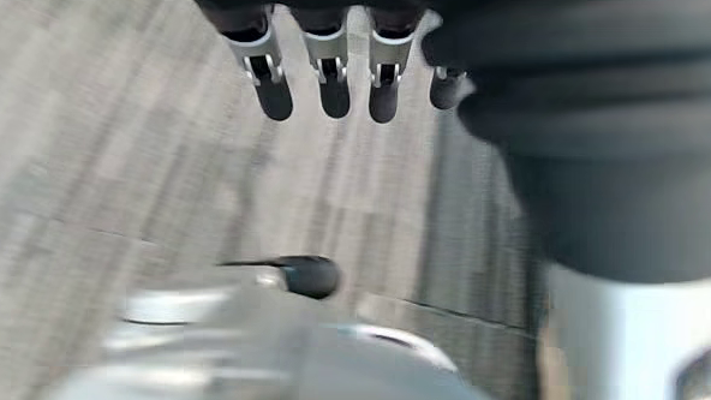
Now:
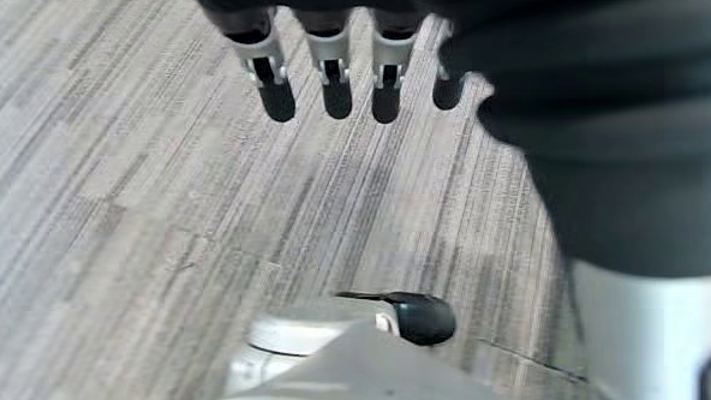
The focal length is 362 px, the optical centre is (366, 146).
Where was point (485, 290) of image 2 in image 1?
[367, 245]
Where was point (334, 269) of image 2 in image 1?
[215, 242]
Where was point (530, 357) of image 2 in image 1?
[405, 298]
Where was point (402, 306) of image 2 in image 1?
[290, 269]
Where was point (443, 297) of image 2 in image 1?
[329, 256]
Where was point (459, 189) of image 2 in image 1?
[344, 153]
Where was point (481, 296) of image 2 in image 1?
[363, 251]
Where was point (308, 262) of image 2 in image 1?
[185, 237]
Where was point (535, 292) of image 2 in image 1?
[410, 242]
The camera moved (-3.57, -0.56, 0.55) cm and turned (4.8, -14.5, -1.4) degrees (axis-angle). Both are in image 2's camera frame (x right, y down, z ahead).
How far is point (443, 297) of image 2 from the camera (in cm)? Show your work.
In image 1: (329, 256)
Lens distortion: small
Corrected for the turn = (329, 256) rotated by (-4.8, 14.5, 1.4) degrees = (418, 291)
Parallax in x = 418 - 443 = -25 px
Pixels from centre = 418 - 366 = 52 px
Depth = (focal length * move right - pixels from centre * move ahead) / parallax = (362 * (-3.57) - 52 * 0.55) / (-25) = (-1292.34 - 28.6) / (-25) = -1320.94 / (-25) = 52.8 cm
